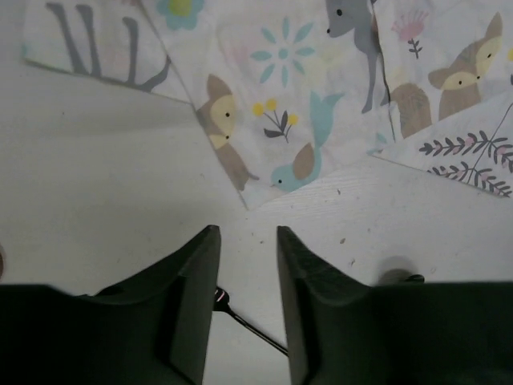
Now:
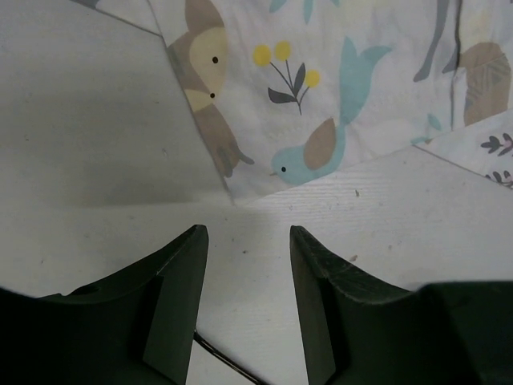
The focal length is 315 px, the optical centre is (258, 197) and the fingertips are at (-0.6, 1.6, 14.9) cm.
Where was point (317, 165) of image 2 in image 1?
[303, 176]
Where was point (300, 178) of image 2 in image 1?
[293, 186]
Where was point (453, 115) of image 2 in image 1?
[393, 132]
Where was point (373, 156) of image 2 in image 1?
[342, 165]
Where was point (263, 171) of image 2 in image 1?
[266, 184]
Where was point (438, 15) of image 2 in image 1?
[370, 72]
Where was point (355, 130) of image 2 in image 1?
[327, 149]
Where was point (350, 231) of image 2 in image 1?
[337, 220]
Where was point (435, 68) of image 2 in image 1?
[375, 103]
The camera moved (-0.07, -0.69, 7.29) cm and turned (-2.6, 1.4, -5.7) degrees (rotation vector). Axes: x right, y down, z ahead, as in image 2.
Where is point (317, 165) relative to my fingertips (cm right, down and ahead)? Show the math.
Same point in image 1: (303, 176)
Lens distortion: small
With the camera's turn undone = (303, 176) rotated by (2.6, -1.4, 5.7) degrees = (298, 166)
Disparity in x = 298 - 317 = -19 px
Pixels from centre = 298 - 258 = 40 px
Depth = (focal length * move right - pixels from centre * move ahead) / disparity = (315 * (-0.07) - 40 * 7.29) / (-19) = (-22.05 - 291.6) / (-19) = -313.65 / (-19) = 16.5 cm
Right of the camera = (x - centre x) * depth / focal length = (317 - 258) * 16.5 / 315 = 3.1 cm
Down from the camera = (y - centre y) * depth / focal length = (165 - 197) * 16.5 / 315 = -1.7 cm
From the fingertips = (right, down, depth) - fingertips = (3.1, -1.7, 16.5) - (-0.6, 1.6, 14.9) = (3.7, -3.3, 1.6) cm
Between the fingers? no
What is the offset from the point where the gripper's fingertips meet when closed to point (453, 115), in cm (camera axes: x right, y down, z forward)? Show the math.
Same point in image 1: (393, 132)
Lens distortion: small
With the camera's turn undone = (393, 132) rotated by (2.6, -1.4, 5.7) degrees = (392, 131)
Disparity in x = 392 - 453 = -61 px
Pixels from centre = 392 - 258 = 134 px
Depth = (focal length * move right - pixels from centre * move ahead) / disparity = (315 * (-0.07) - 134 * 7.29) / (-61) = (-22.05 - 976.86) / (-61) = -998.91 / (-61) = 16.4 cm
Right of the camera ≈ 10.3 cm
Down from the camera ≈ -4.3 cm
From the fingertips = (right, down, depth) - fingertips = (10.3, -4.3, 16.4) - (-0.6, 1.6, 14.9) = (10.9, -5.9, 1.5) cm
Between the fingers? no
